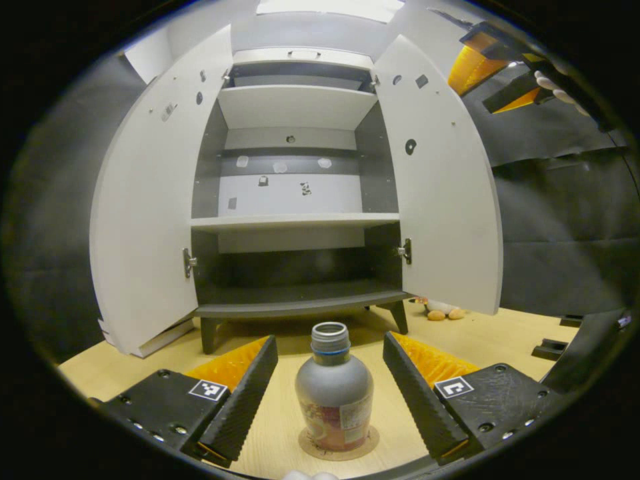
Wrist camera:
distance camera the surface at 376,359
Answer in inches. Just the number. -> 14.8
farther from camera: the surface at 505,277 than the surface at 370,291? -> Yes
Find the depth of the surface at 401,289. Answer in inches. Just the number. -> 18.1
depth from camera for the surface at 432,163
Answer in inches. Just the number. -> 12.8
What's the distance to the surface at 438,363 from the camera position in inches? Just the number. -> 3.4
